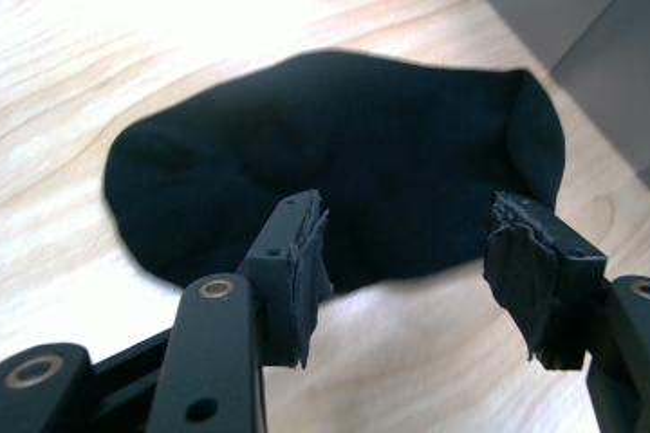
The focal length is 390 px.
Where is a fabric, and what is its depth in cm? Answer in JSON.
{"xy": [394, 134], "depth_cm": 15.6}
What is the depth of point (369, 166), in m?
0.15
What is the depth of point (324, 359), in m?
0.13
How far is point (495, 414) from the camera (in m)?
0.13
